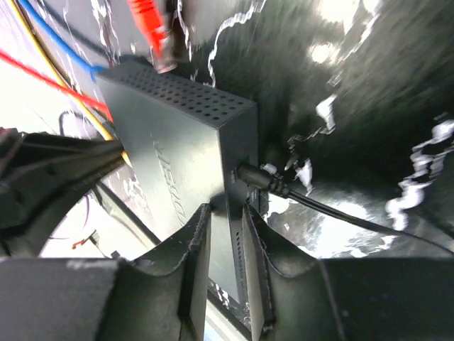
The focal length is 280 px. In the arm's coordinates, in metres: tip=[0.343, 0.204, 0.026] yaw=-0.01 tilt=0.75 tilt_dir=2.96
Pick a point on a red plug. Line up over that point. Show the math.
Red plug: pixel (149, 20)
Spot straight below the gripper: (226, 209)
Gap right in the image ~ -0.047 m
Gap up in the image ~ 0.084 m
Image right, in the arm's axes = (cos(yaw), sin(yaw)) = (cos(-0.01), sin(-0.01)) = (1.000, -0.010)
Image up, in the arm's axes = (-sin(yaw), cos(yaw)) = (0.010, 1.000)
Move = gap right * image right + gap up * image up = -0.047 * (1.000, -0.010) + 0.084 * (0.010, 1.000) = (-0.046, 0.084) m
Goal = tip + move = (0.343, 0.204) + (-0.046, 0.084) = (0.297, 0.288) m
Length of the move = sqrt((-0.046)**2 + 0.084**2) = 0.096 m
Lined up to begin with (within 0.02 m)? 0.096 >= 0.02, so no
